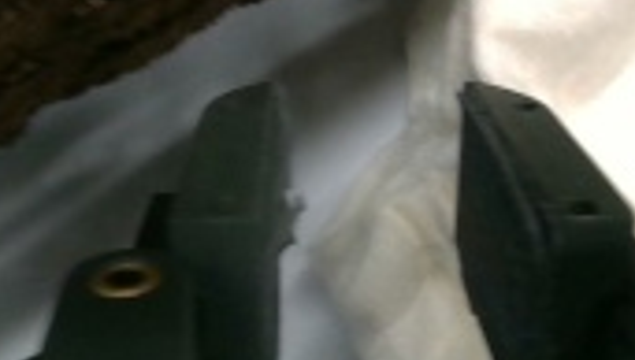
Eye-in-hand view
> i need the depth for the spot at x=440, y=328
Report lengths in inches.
4.2 inches
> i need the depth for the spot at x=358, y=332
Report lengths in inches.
5.0 inches
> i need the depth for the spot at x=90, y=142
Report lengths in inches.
5.6 inches
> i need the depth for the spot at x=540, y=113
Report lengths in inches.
3.6 inches
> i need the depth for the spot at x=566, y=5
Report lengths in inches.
4.6 inches
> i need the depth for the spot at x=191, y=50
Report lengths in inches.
5.8 inches
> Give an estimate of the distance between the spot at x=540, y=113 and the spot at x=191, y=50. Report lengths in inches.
3.0 inches
